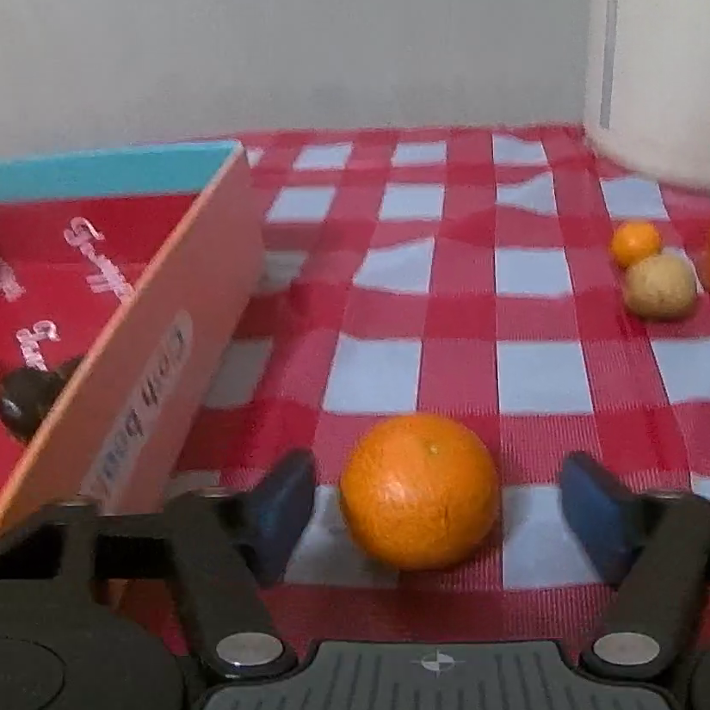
- the orange near column 417, row 485 breadth: 0.04 meters
- camera range to the cloth near column 441, row 271: 0.26 meters
- the box near column 126, row 260 camera distance: 0.27 meters
